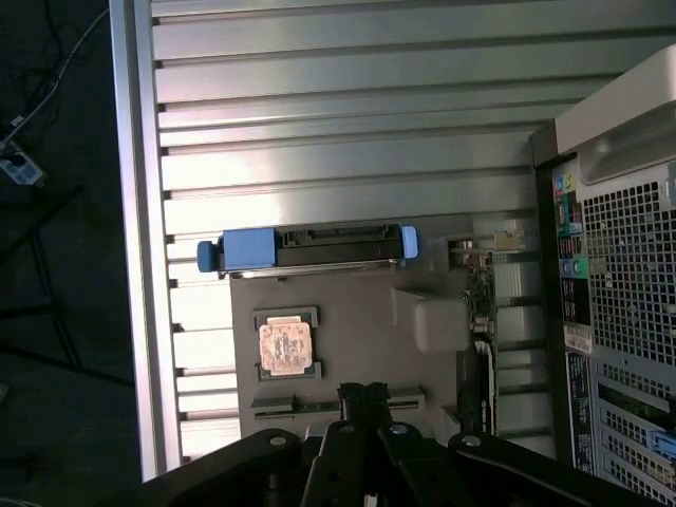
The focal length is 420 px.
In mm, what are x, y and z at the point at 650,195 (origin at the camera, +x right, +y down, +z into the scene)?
(189, -38, 248)

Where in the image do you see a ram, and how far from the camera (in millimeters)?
(302, 404), 362 millimeters

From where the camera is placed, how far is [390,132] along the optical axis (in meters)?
0.377

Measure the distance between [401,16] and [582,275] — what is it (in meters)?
0.274

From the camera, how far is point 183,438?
14.58 inches

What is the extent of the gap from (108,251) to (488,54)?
1148mm

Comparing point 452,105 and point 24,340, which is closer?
point 452,105

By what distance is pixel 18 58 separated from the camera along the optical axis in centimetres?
121.5

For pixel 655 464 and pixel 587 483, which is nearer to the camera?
pixel 587 483

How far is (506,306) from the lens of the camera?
1.229 ft

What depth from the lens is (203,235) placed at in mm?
374

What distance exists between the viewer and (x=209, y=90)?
374 millimetres

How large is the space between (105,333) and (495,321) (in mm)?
1194

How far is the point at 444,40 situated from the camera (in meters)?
0.376

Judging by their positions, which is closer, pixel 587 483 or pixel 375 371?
pixel 587 483

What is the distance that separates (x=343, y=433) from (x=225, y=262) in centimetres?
13.1

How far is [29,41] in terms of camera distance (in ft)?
3.989

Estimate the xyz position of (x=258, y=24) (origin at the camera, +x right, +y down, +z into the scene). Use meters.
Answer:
(-0.071, -0.212, 0.374)
